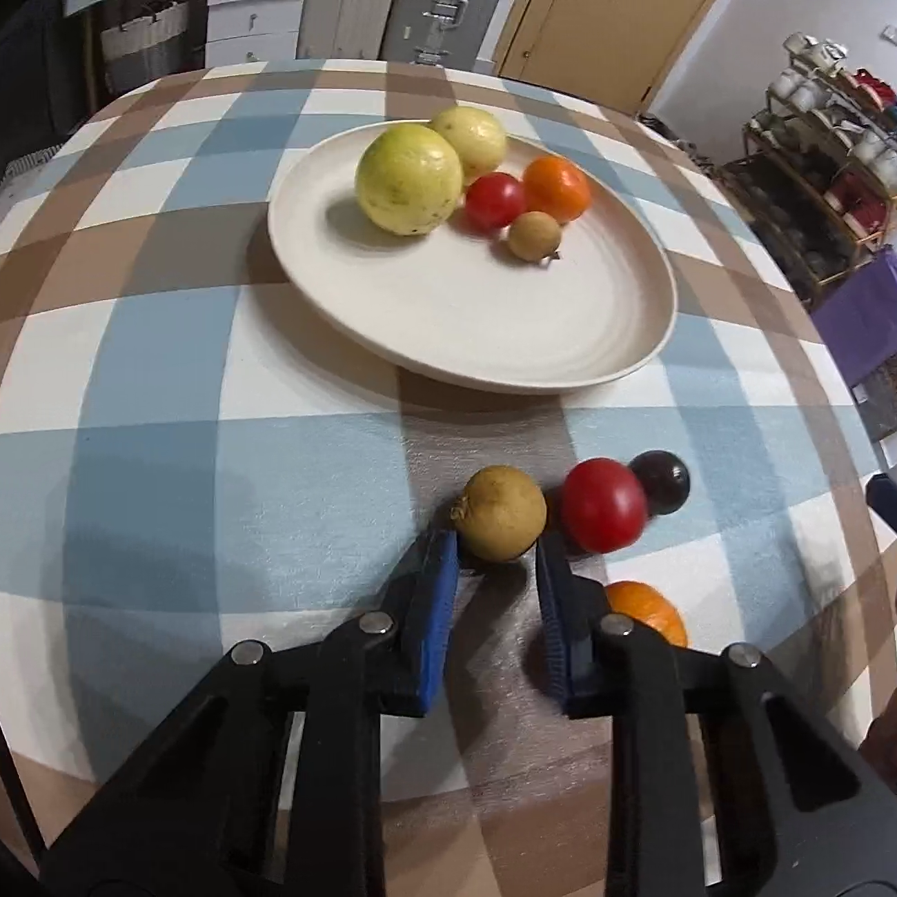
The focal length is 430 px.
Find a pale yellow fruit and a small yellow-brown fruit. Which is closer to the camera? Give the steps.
Pale yellow fruit: pixel (410, 172), depth: about 15.1 cm
Small yellow-brown fruit: pixel (499, 515), depth: about 11.9 cm
Compare the depths: 11.9 < 15.1
Answer: small yellow-brown fruit
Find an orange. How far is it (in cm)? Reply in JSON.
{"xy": [633, 599], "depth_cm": 11.7}
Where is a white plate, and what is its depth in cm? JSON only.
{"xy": [445, 303], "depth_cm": 17.8}
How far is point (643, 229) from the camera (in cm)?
21.8
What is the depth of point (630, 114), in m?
1.993
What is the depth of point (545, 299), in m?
0.198
